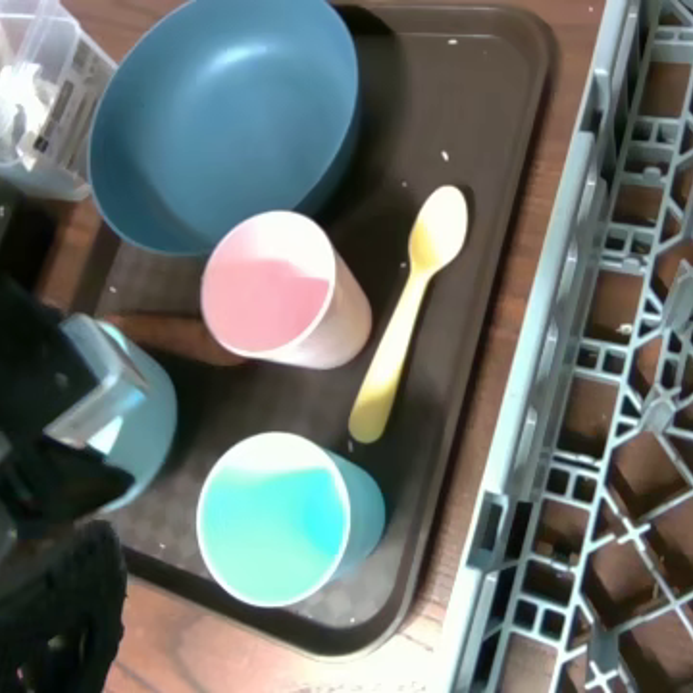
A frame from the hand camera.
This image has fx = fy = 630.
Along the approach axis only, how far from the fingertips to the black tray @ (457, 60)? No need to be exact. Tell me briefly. Approx. 0.38 m.
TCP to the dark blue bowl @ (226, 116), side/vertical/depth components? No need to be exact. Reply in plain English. 0.14 m left, 0.03 m up and 0.42 m forward to reach the dark blue bowl.
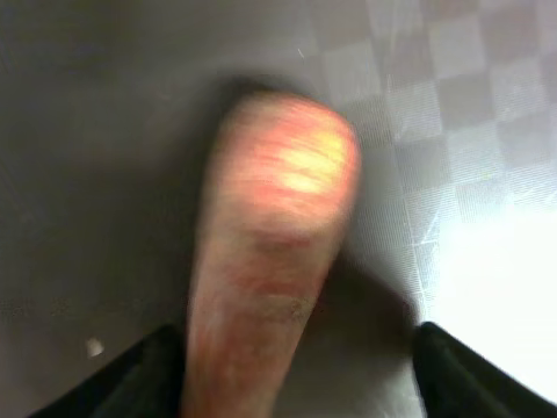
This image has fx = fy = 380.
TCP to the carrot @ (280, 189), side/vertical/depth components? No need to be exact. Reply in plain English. 0.00 m left, 0.04 m up and 0.00 m forward to reach the carrot.
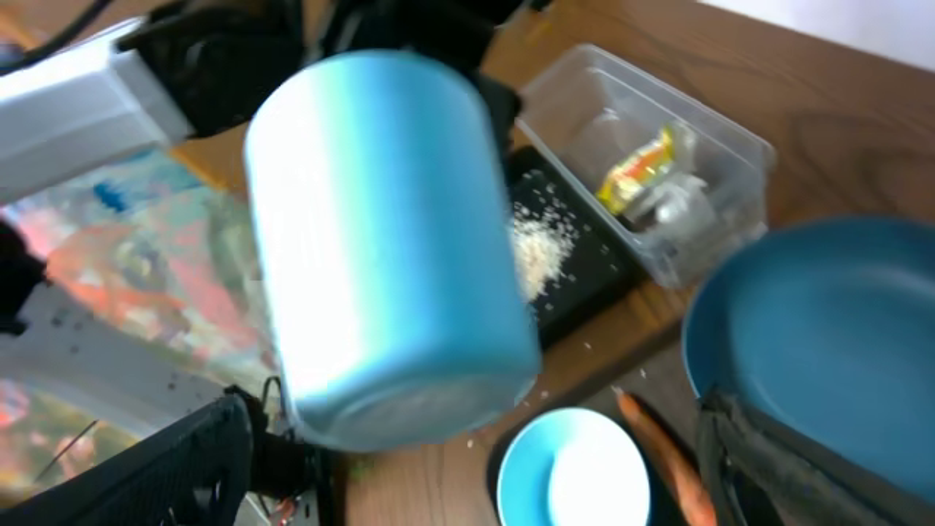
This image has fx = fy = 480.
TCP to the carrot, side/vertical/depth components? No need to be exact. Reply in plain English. 0.15 m right, 0.21 m down and 0.17 m forward to reach the carrot.
